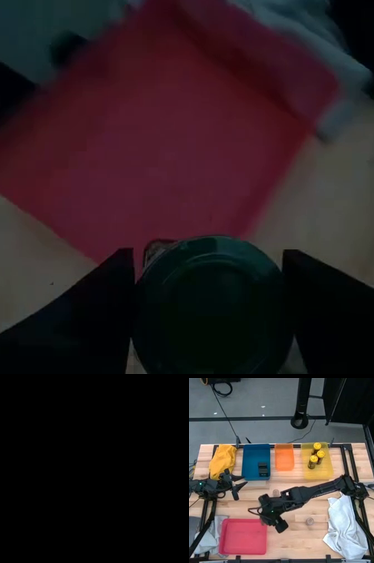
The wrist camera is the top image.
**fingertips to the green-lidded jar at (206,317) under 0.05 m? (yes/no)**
yes

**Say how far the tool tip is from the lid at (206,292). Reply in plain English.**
Straight-line range from the fingertips to the lid at (206,292): 1.6 cm.

